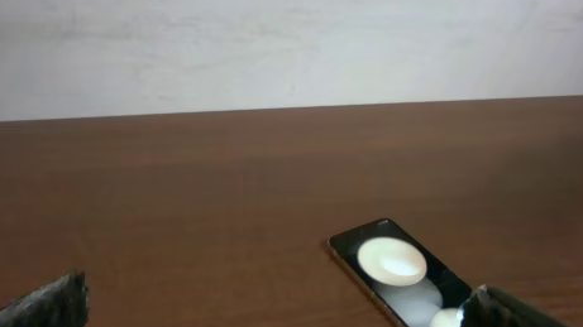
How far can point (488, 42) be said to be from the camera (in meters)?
0.64

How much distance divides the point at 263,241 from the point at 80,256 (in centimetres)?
15.7

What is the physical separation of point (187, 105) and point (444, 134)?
1.220 feet

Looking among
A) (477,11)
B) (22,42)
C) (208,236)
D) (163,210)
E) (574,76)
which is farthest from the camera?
(574,76)

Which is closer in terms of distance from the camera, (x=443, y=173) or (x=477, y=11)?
(x=443, y=173)

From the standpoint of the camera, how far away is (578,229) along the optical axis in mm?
398

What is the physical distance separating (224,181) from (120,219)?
0.376 ft

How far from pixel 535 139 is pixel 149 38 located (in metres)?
0.55

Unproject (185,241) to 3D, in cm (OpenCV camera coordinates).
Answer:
(-9.5, 7.0, 36.5)

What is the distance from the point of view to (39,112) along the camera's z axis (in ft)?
1.90

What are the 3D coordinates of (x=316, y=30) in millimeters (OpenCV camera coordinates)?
(36, -191, 588)

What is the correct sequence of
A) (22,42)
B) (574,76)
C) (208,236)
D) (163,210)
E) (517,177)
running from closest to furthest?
(208,236)
(163,210)
(517,177)
(22,42)
(574,76)

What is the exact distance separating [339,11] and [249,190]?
0.30 metres

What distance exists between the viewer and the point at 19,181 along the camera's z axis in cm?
44.2

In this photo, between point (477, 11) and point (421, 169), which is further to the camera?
point (477, 11)

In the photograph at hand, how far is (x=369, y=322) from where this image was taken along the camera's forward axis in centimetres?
29.7

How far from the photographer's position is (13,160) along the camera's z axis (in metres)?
0.48

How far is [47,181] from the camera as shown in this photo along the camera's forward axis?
443 millimetres

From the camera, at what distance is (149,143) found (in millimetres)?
526

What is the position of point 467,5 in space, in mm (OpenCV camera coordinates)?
(260, -234, 607)

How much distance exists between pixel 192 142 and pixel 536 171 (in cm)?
42.4

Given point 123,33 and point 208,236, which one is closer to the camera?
point 208,236

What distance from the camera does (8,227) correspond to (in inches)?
14.74
